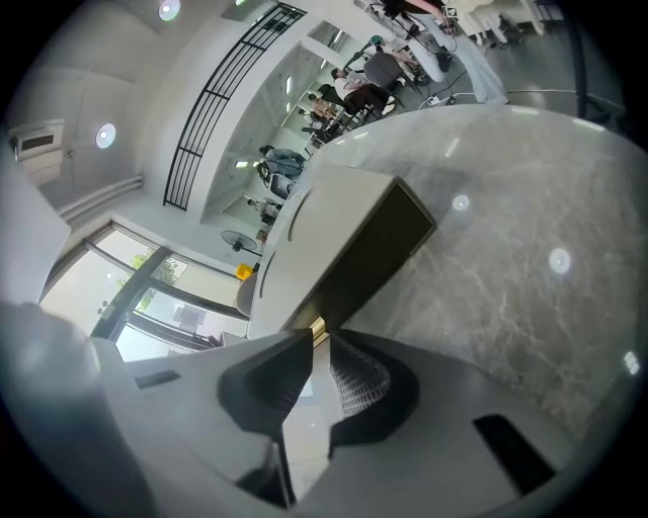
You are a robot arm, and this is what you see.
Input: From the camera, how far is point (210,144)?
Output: 2.52m
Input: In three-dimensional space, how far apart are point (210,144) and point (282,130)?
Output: 3.54m
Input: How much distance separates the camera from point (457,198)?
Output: 0.08m
